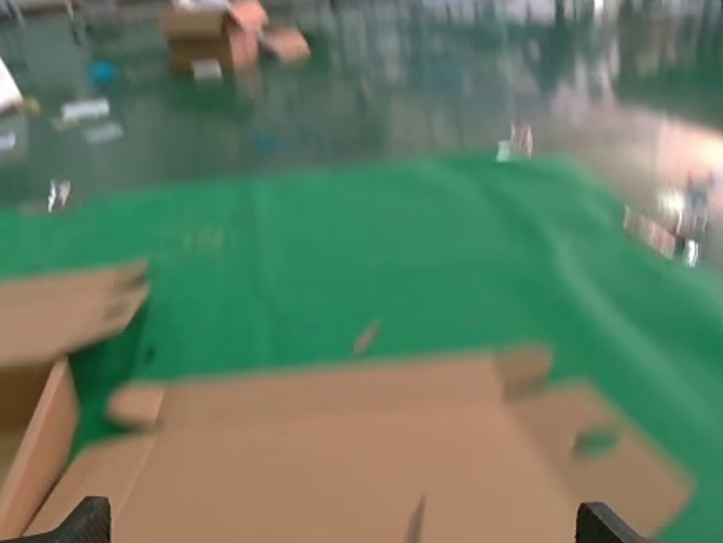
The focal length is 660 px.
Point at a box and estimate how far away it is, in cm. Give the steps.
Pixel: (403, 495)
Endpoints: (48, 496), (686, 488)
Size in pixels = sqrt((686 - 48)**2 + (496 - 488)**2) = 638 px
Actual size ~ 32.8 cm
Distance = focal length * actual size / size in pixels = 660 * 32.8 / 638 = 33.9 cm
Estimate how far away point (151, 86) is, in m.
4.33
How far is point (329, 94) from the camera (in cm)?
389.0
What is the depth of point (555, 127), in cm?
331.9
